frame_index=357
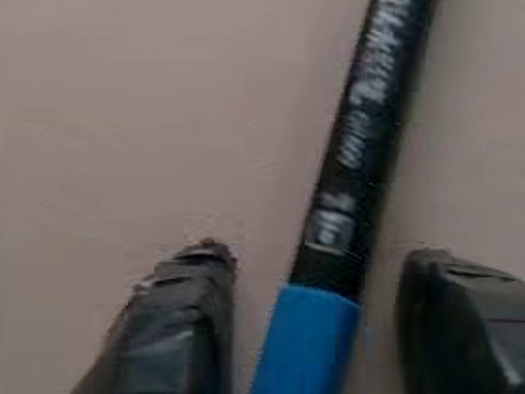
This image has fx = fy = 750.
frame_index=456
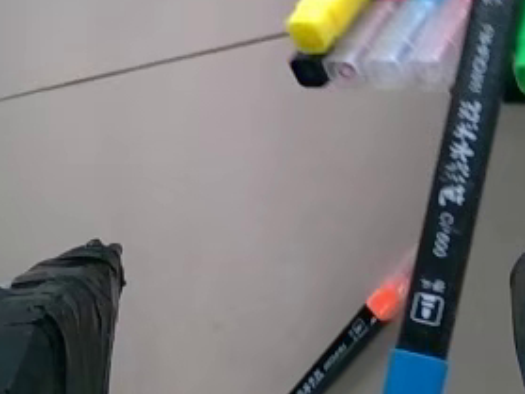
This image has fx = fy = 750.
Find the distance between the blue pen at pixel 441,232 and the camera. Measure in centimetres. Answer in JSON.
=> {"value_cm": 15.4}
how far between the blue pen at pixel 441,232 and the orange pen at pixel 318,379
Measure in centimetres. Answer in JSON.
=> {"value_cm": 15.2}
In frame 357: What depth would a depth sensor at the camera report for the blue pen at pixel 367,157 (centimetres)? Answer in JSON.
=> {"value_cm": 9.8}
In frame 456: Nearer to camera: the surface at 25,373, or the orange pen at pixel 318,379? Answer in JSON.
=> {"value": "surface at 25,373"}
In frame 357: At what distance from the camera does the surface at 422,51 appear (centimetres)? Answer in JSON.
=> {"value_cm": 10.7}
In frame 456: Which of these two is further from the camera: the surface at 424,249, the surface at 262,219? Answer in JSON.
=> {"value": "surface at 262,219"}
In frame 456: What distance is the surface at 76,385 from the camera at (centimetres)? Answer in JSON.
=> {"value_cm": 8.0}
